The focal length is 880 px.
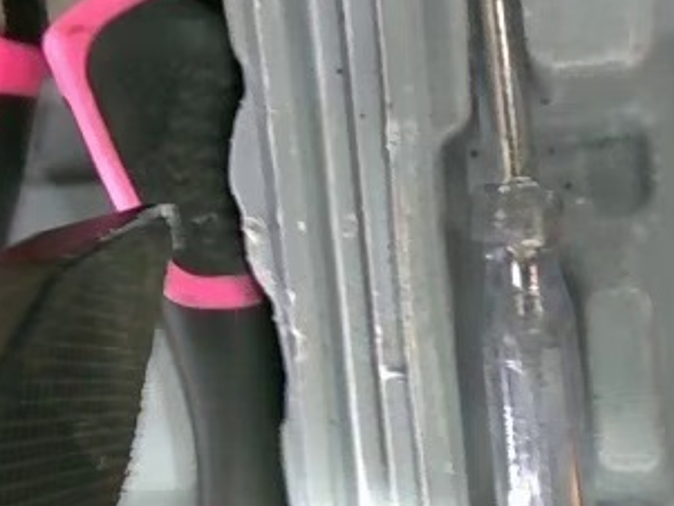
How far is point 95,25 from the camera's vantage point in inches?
4.19

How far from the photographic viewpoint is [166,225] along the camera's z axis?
10.0 centimetres

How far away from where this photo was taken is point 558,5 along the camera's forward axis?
3.97 inches

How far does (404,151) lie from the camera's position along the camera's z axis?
104 mm

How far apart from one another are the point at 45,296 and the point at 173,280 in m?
0.039

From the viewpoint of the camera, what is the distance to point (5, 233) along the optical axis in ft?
0.412

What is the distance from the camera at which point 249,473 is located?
0.118 meters

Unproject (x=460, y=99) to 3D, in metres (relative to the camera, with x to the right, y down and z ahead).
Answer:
(0.015, -0.019, 0.105)

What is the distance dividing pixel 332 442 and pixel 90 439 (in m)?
0.039

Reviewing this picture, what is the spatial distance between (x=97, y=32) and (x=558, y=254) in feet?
0.207

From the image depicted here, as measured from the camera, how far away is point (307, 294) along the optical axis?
0.109 m

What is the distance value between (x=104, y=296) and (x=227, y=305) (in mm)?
31

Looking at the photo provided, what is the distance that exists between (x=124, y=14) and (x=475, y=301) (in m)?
0.056

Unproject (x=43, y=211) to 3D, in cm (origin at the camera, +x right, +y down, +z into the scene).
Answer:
(-4.1, -0.6, 12.7)

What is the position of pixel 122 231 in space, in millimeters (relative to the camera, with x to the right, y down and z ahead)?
(-21, -2, 88)

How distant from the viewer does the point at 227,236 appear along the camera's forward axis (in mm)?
113

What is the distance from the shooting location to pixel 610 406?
114 millimetres

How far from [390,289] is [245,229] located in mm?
20
